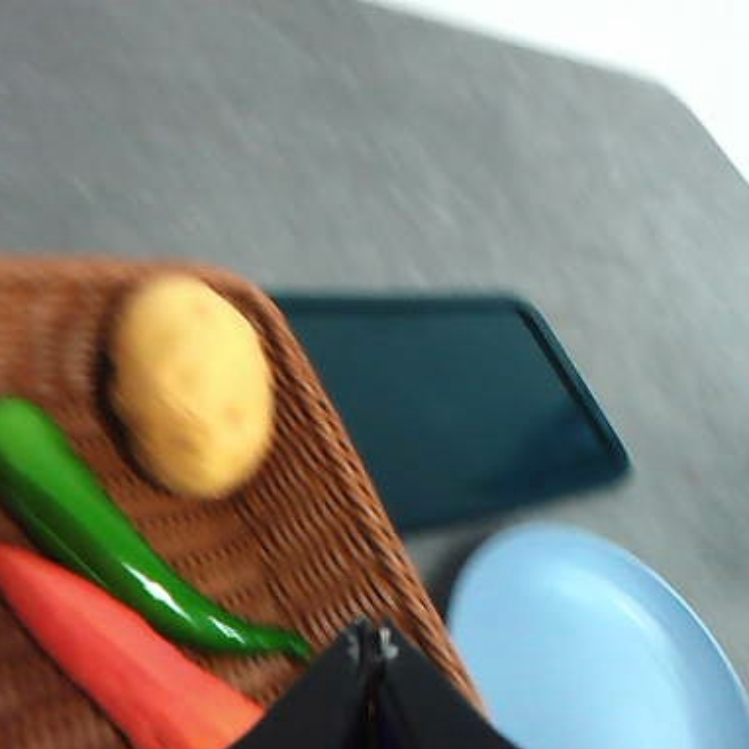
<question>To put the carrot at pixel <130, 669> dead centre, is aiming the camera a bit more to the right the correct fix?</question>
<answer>No</answer>
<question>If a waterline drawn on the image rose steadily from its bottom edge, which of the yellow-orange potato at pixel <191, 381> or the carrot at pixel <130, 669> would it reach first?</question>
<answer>The carrot</answer>
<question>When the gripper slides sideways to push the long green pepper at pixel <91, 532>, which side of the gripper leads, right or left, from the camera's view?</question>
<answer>Left</answer>
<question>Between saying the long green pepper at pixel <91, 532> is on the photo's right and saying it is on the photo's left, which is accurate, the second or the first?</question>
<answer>The second</answer>
